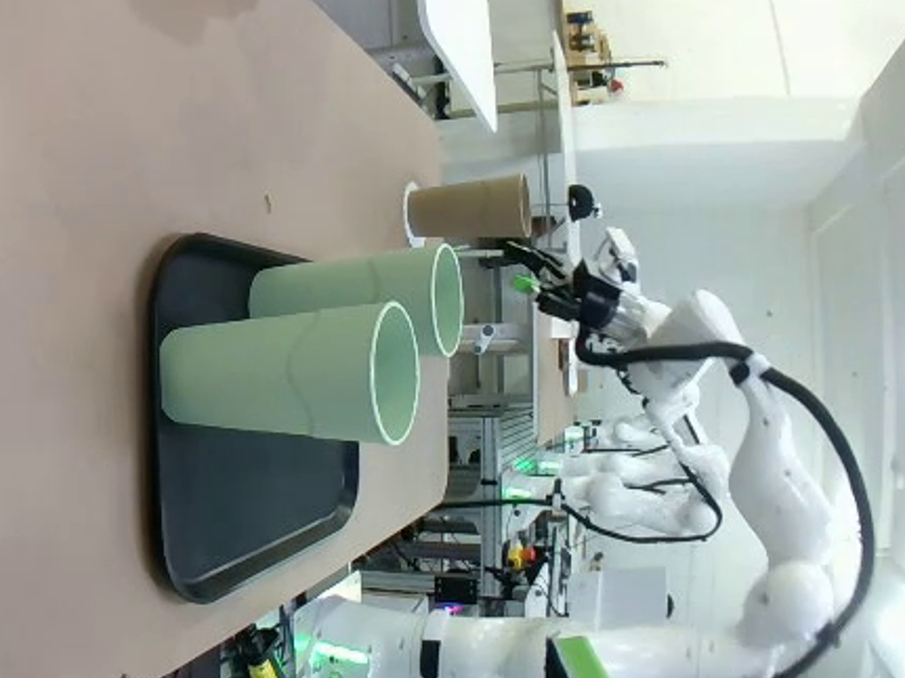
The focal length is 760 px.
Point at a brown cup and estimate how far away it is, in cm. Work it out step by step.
Location: (492, 208)
Edges: (408, 214), (527, 205)
Size in pixels = √((527 − 408)² + (214 − 205)²) = 119 px
Physical size ≈ 16.1 cm
Depth = focal length × physical size ÷ size in pixels = 760 × 16.1 ÷ 119 = 102.8 cm
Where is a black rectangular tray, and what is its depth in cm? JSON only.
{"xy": [244, 498], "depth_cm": 61.3}
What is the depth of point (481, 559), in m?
2.167
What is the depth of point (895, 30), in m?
2.753
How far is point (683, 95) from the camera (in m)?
3.165
